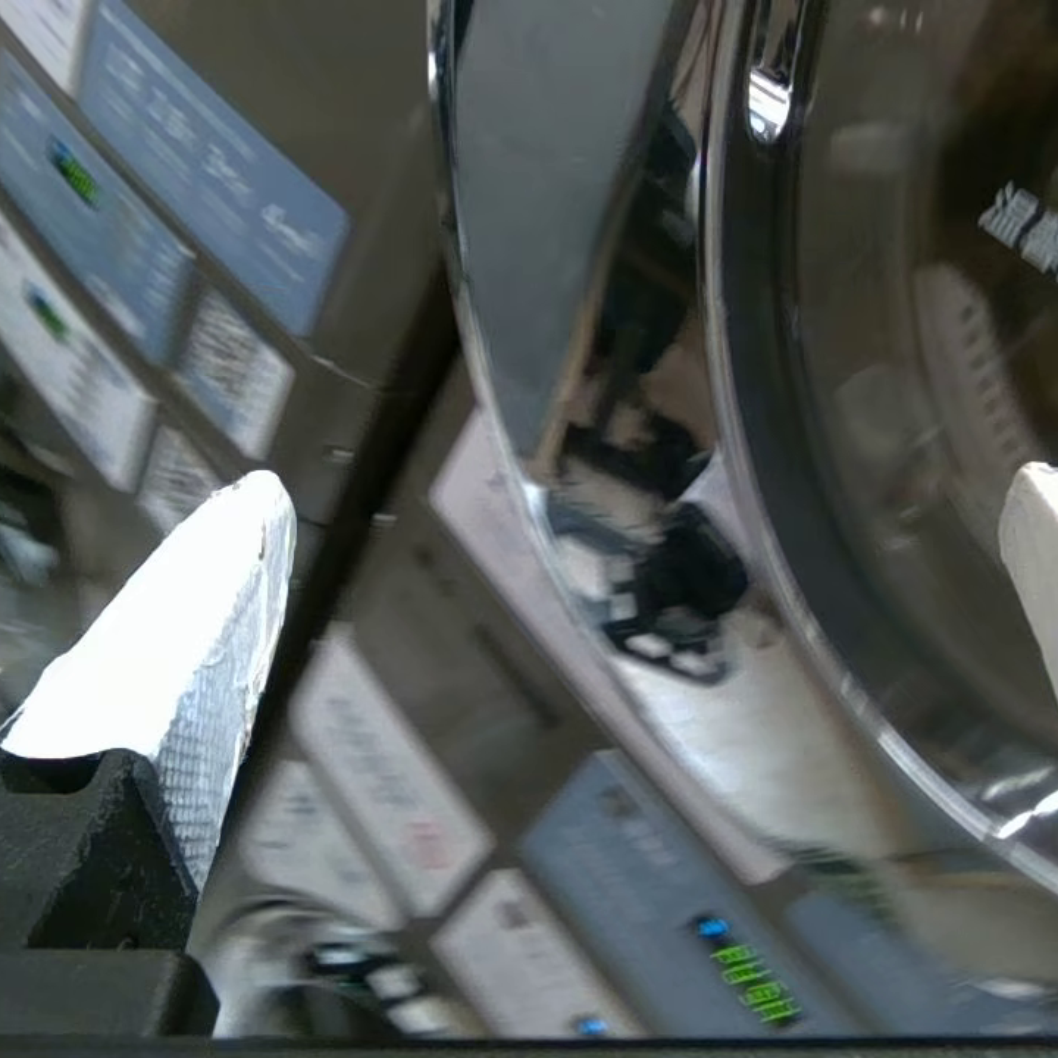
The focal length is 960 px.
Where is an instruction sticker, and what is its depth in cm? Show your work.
Position in the image: (422, 828)
Endpoints: (313, 665), (460, 886)
Size in the image = sqrt((460 - 313)^2 + (886 - 665)^2) = 265 px
Physical size ≈ 19.4 cm
Depth = focal length * physical size / size in the image = 960 * 19.4 / 265 = 70.3 cm
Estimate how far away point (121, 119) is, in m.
0.675
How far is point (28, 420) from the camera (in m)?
0.921
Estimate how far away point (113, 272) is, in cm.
73.4
